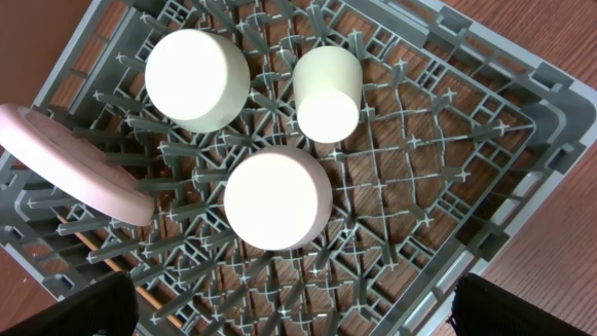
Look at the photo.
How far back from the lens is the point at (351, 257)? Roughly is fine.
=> 16 inches
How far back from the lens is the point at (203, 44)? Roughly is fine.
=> 14 inches
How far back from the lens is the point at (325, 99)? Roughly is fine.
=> 12 inches
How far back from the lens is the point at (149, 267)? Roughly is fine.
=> 18 inches
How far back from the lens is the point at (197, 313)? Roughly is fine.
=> 17 inches
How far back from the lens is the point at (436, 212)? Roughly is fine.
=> 15 inches
